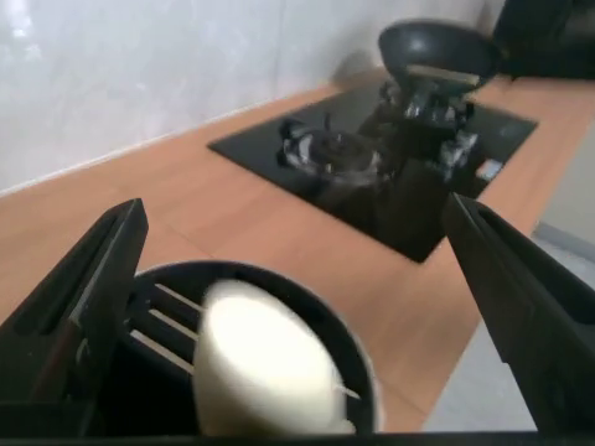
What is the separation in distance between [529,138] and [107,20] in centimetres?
85.2

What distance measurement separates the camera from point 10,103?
498 mm

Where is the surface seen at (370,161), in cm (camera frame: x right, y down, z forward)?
(12.7, -11.0, 73.6)

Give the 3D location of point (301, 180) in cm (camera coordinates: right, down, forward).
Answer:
(0.5, -7.1, 67.3)

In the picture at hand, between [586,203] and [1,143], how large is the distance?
2063 mm

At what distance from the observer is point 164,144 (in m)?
0.72

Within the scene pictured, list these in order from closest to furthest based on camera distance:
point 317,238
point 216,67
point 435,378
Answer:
1. point 435,378
2. point 317,238
3. point 216,67

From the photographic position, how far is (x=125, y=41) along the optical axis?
0.59 m

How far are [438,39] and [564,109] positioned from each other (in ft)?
1.29

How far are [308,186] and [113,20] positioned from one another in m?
0.37

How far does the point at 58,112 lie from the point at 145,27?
0.603 feet

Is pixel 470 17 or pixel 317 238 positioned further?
pixel 470 17

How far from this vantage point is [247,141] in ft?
2.45

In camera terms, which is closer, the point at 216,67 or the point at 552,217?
the point at 216,67

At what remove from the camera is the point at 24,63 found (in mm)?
487

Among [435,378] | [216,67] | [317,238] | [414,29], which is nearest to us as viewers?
[435,378]

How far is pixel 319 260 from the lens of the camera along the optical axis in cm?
54.9

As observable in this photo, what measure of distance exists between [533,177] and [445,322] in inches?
16.56

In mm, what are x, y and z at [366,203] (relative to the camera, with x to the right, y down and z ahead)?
(105, -30, 642)

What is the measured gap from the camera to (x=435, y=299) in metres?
0.54

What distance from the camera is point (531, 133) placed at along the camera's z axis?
92.2 cm

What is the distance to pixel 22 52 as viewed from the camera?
48.0cm

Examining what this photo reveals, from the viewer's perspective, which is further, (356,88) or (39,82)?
(356,88)
